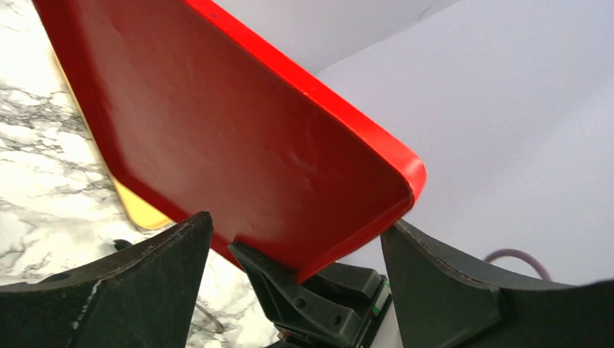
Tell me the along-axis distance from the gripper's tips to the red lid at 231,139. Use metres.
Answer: 0.044 metres
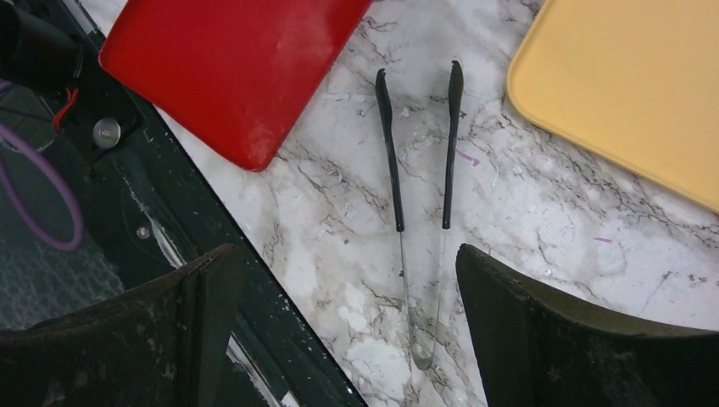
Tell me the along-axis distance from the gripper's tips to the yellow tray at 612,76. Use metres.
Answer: 0.172 metres
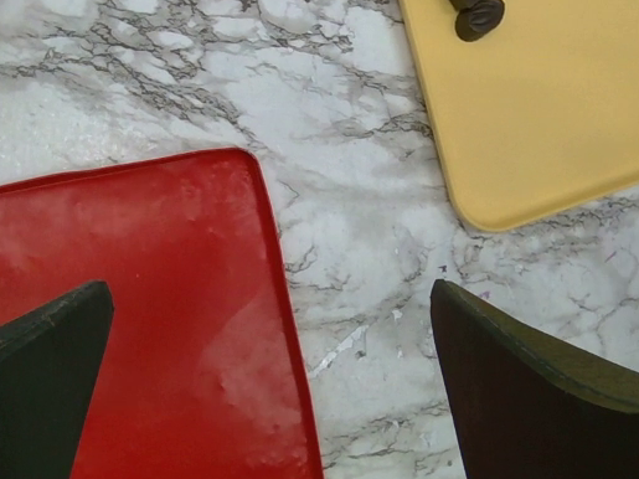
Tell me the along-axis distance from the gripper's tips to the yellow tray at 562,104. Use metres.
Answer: 0.238 metres
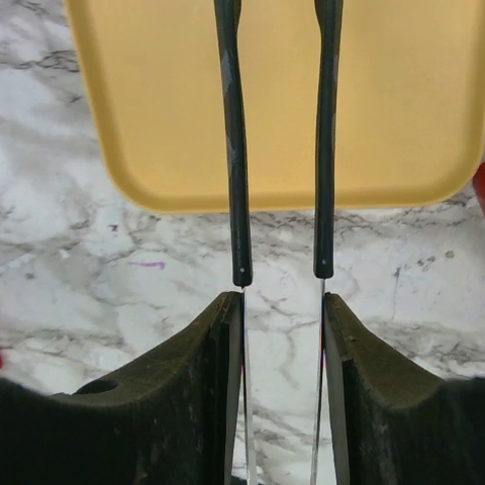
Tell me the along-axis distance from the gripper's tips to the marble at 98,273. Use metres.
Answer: 0.106 metres
